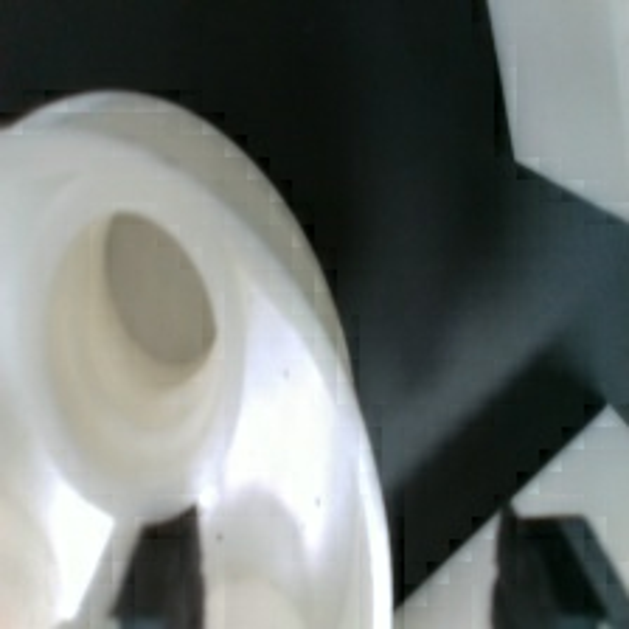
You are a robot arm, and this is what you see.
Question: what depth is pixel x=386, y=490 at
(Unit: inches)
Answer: 4.4 inches

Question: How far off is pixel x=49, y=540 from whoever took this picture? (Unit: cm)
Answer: 9.3 centimetres

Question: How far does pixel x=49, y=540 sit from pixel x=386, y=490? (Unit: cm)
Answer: 7.6 centimetres

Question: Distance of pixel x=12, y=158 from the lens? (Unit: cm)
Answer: 6.1 centimetres

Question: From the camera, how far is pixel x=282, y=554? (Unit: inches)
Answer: 3.9 inches

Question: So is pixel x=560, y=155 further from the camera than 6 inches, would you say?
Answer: no

